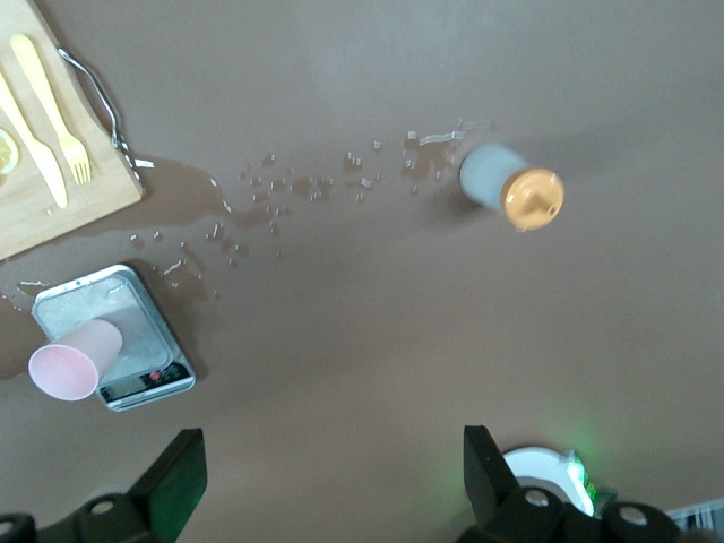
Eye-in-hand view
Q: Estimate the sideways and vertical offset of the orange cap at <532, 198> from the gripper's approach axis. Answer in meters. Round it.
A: right: 0.17 meters, then up: 0.10 meters
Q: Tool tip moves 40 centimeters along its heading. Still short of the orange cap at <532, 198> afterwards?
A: nope
